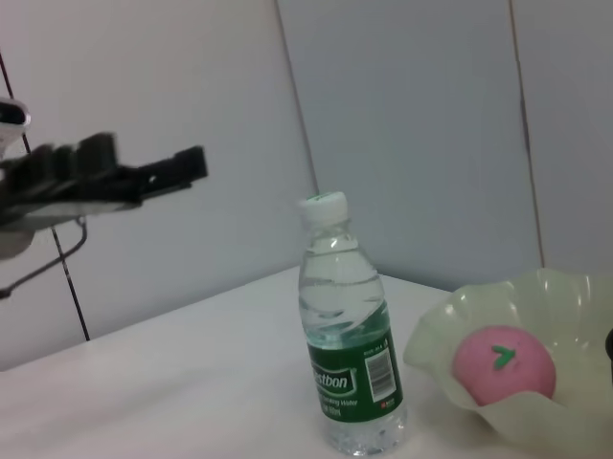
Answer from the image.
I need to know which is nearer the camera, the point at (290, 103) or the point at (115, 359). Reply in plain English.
It looks like the point at (115, 359) is nearer.

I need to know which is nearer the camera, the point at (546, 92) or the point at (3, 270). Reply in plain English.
It looks like the point at (546, 92) is nearer.

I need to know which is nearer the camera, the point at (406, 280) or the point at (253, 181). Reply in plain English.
It looks like the point at (406, 280) is nearer.

